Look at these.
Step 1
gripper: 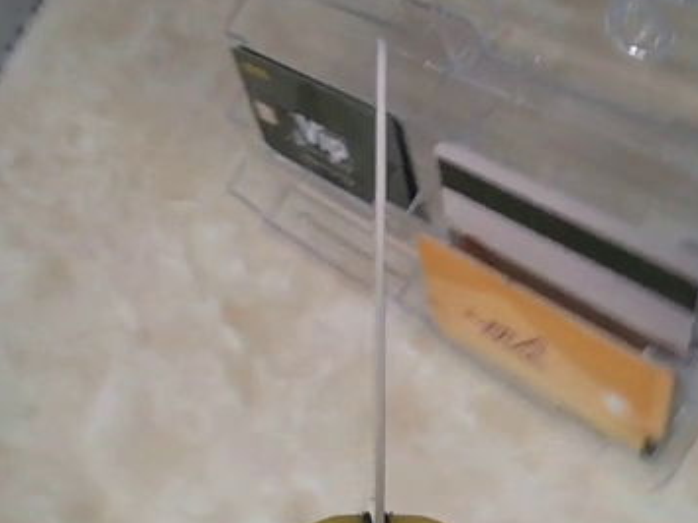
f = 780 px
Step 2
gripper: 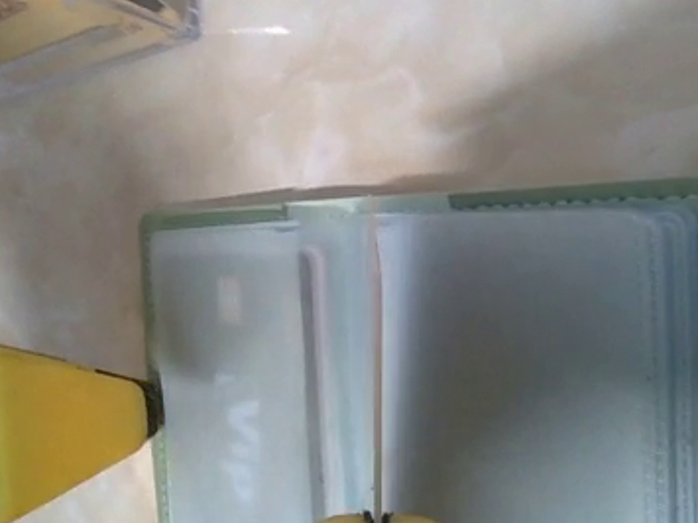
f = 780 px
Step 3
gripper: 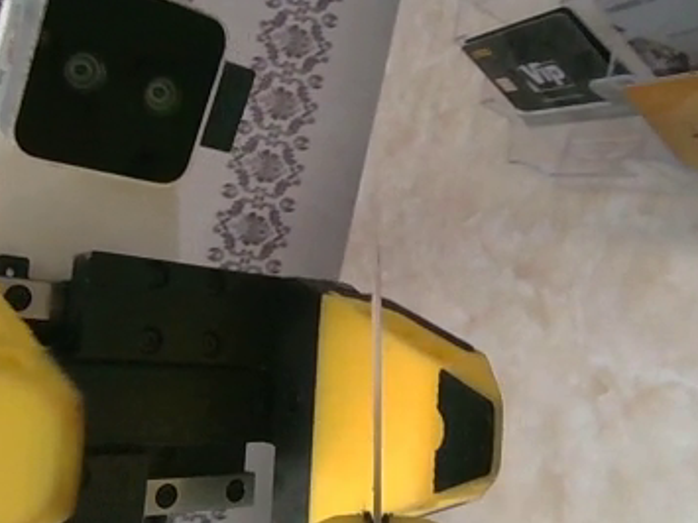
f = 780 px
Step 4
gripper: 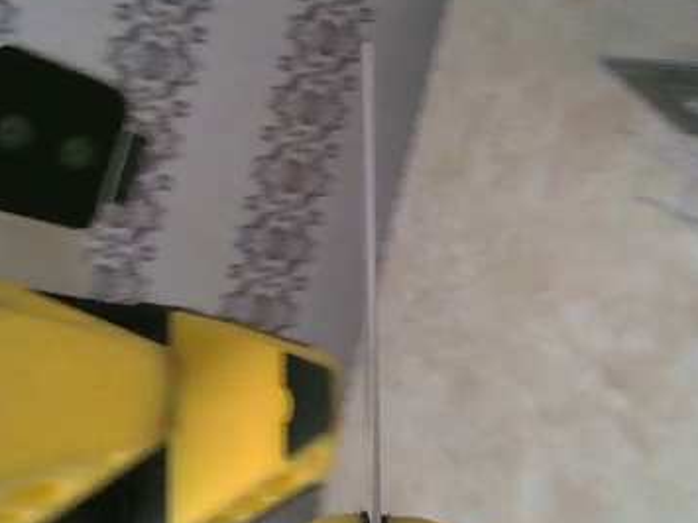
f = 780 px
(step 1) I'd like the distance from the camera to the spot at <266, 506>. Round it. Estimated at 30 centimeters.
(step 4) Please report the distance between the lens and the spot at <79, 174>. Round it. Its depth is about 21 centimeters.
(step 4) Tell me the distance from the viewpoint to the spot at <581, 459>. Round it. 38 centimeters, roughly.
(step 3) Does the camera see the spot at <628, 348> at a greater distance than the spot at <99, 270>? yes
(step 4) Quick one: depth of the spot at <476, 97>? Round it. Somewhere near 54 centimeters.
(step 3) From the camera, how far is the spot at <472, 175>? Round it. Estimated at 49 centimeters.
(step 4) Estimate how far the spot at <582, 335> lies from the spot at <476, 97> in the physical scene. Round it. approx 21 centimeters
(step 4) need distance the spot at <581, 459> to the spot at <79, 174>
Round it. approx 28 centimeters
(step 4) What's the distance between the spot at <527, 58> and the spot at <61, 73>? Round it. It comes to 36 centimeters.
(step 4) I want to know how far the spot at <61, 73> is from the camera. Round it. Close to 20 centimeters.
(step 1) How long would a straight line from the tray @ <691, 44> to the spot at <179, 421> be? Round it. They're about 25 centimeters apart.
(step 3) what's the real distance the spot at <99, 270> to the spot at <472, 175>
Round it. My estimate is 34 centimeters.
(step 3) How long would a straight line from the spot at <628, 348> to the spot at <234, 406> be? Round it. 19 centimeters or so.
